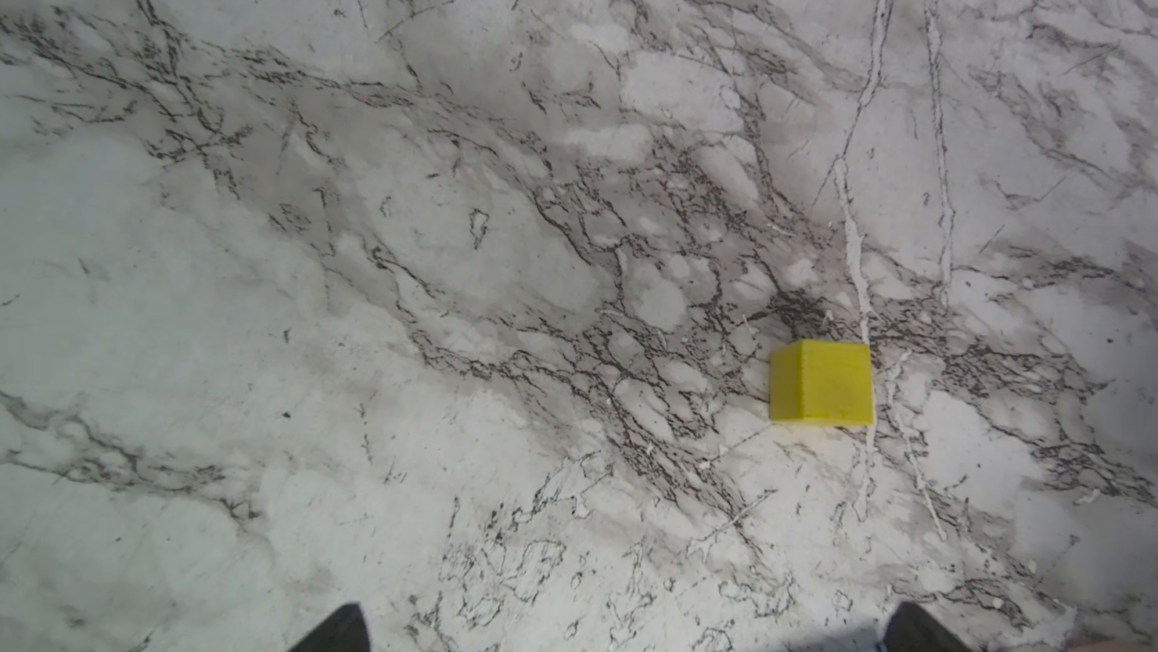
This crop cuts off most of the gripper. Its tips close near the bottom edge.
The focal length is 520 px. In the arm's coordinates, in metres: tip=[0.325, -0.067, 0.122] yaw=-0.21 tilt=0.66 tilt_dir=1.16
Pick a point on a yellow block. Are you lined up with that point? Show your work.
Yellow block: pixel (822, 374)
Going straight down, the gripper lands at: (569, 530)
Gap right in the picture ≈ 0.095 m
Gap up in the picture ≈ 0.057 m
Picture right, in the arm's axes = (cos(yaw), sin(yaw)) = (cos(-0.21), sin(-0.21)) = (0.978, -0.208)
Picture up, in the arm's axes = (-sin(yaw), cos(yaw)) = (0.208, 0.978)
Move = gap right × picture right + gap up × picture up = 0.095 × (0.978, -0.208) + 0.057 × (0.208, 0.978) = (0.105, 0.036) m
New position = tip + move = (0.325, -0.067) + (0.105, 0.036) = (0.430, -0.031) m
Length of the move = √(0.105² + 0.036²) = 0.111 m
Lined up (within 0.02 m)? 0.111 ≥ 0.02, so no
